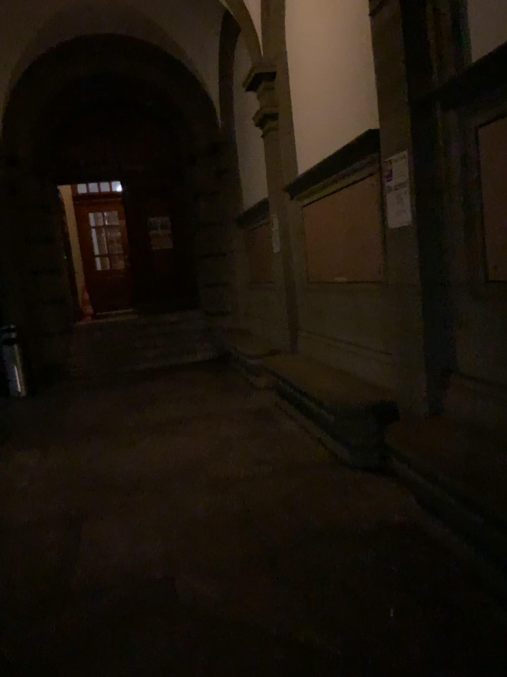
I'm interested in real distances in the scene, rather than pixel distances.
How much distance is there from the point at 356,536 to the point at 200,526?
896 mm

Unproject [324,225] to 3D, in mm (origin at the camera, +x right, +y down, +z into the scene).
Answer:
(626, -916, 4875)

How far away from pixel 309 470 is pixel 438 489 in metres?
1.42

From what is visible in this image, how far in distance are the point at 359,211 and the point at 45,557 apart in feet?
10.5

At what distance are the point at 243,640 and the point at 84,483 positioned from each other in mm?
2309

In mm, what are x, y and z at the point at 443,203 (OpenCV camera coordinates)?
(1050, -699, 3100)

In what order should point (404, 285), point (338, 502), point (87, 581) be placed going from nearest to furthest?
point (87, 581), point (338, 502), point (404, 285)

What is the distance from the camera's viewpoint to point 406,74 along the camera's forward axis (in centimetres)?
314

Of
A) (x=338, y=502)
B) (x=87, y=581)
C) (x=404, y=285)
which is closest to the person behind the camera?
(x=87, y=581)

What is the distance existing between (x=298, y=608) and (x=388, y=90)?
2.79 metres

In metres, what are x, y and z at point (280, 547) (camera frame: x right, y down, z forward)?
(0.14, 1.11, 2.91)

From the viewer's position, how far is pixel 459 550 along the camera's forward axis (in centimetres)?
266

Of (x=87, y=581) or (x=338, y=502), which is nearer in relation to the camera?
(x=87, y=581)

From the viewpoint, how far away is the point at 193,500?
3639 mm

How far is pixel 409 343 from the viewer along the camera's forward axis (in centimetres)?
365

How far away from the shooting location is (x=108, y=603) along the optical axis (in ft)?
8.48

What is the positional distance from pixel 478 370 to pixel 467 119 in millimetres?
1279

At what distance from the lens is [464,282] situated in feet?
9.98

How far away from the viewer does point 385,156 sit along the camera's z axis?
3.41 m

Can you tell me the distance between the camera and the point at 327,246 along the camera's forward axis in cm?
490

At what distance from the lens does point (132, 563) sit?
291cm

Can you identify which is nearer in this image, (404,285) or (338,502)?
(338,502)

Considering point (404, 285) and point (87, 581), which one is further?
point (404, 285)
